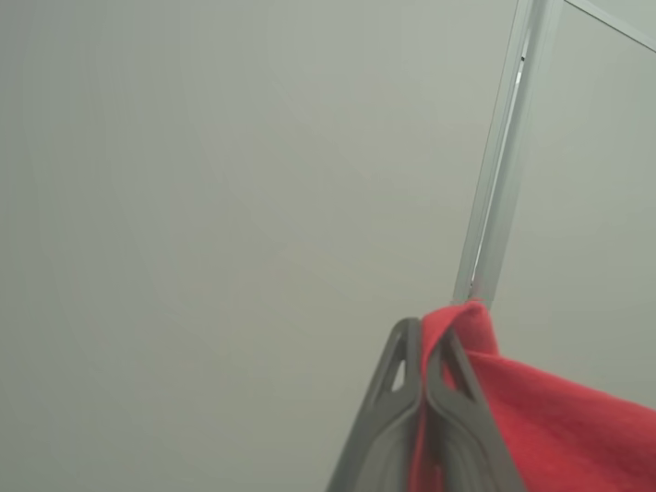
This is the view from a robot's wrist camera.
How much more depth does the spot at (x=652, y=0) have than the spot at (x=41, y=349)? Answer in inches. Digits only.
6.8
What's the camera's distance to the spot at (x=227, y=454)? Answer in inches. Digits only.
24.1
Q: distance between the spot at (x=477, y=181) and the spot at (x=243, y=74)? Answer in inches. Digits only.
14.4
